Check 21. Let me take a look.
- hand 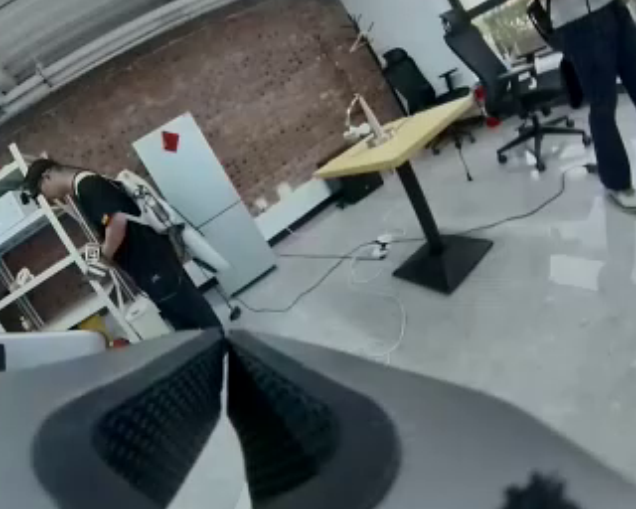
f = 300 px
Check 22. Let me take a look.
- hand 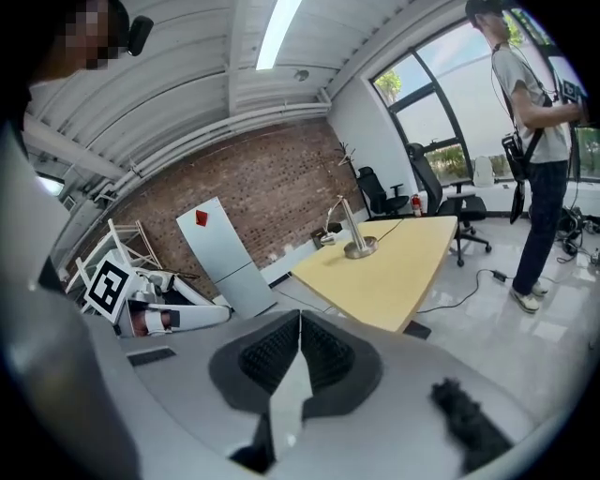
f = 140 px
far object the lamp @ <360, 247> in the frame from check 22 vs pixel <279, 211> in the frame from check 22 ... pixel <279, 211> in the frame from check 22
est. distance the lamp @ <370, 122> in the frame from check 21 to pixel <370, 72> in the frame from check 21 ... 2.7 m
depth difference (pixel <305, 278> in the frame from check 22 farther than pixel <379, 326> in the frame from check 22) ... 0.3 m
